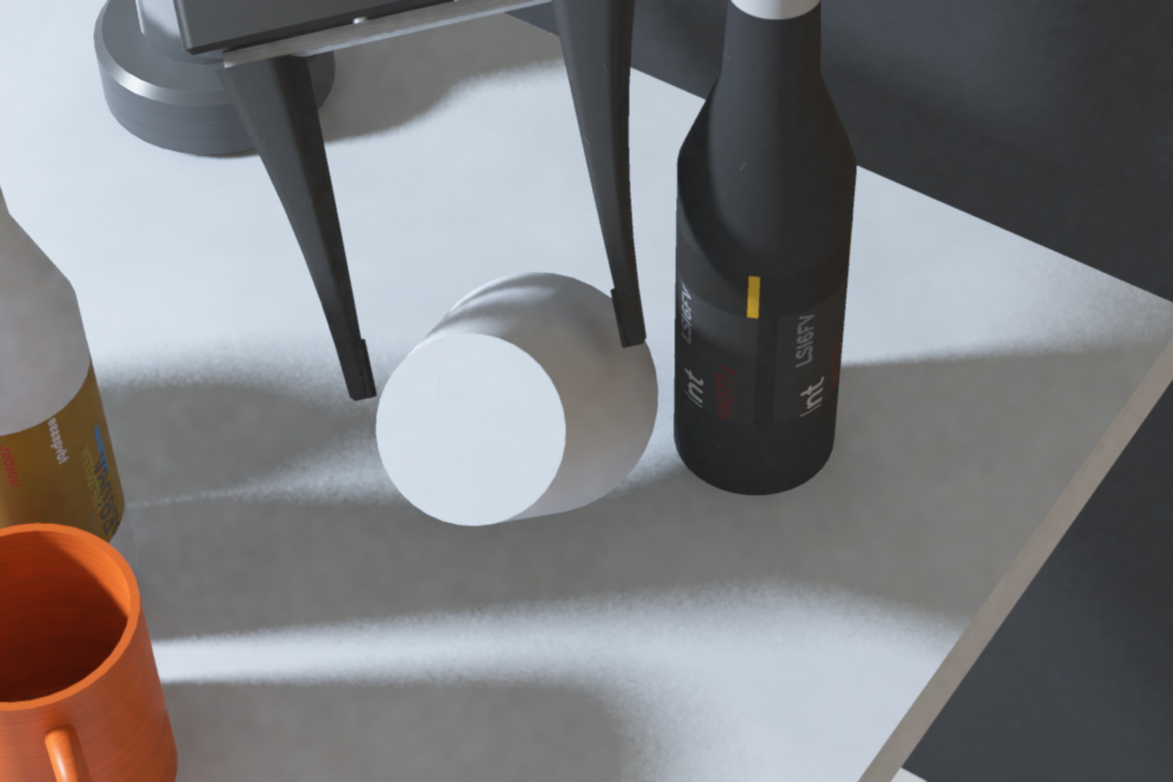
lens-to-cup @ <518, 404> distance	32.0 inches
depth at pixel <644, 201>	41.9 inches
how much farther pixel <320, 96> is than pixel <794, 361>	7.3 inches
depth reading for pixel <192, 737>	35.3 inches
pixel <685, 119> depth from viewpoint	43.1 inches
